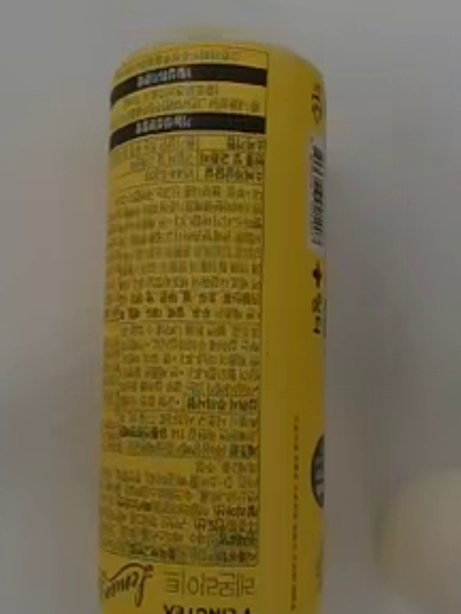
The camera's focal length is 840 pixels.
Looking through the camera, pixel <97, 214> is about 27.3 centimetres away.
Seen from the camera, of pixel <257, 33> and pixel <169, 506> the further one is pixel <257, 33>.
In this photo, of pixel <1, 133> and pixel <244, 472>, the one closer to the camera is pixel <244, 472>.
Pixel <169, 506> lies at a distance from pixel <182, 561> of about 1.4 centimetres.
Pixel <182, 561> lies at roughly 20.6 centimetres from the camera.
Along the camera's viewing axis, pixel <455, 201> is 30.1 centimetres out.
